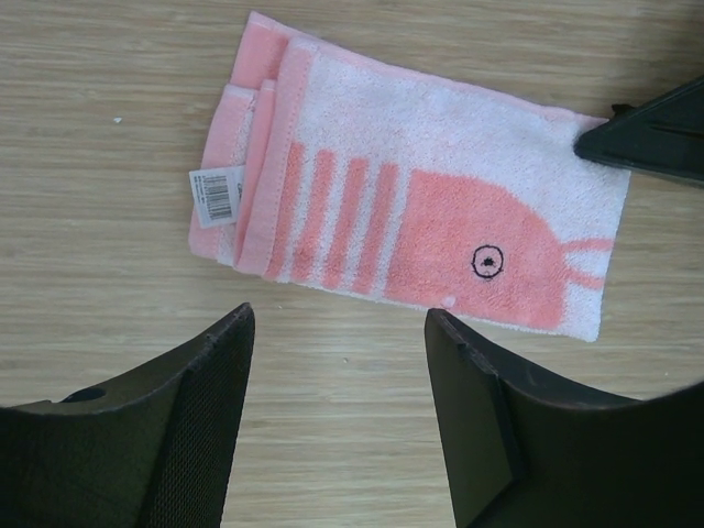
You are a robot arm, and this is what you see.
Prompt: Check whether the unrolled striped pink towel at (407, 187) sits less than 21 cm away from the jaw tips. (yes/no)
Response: Yes.

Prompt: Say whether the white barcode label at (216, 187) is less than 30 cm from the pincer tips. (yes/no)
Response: Yes.

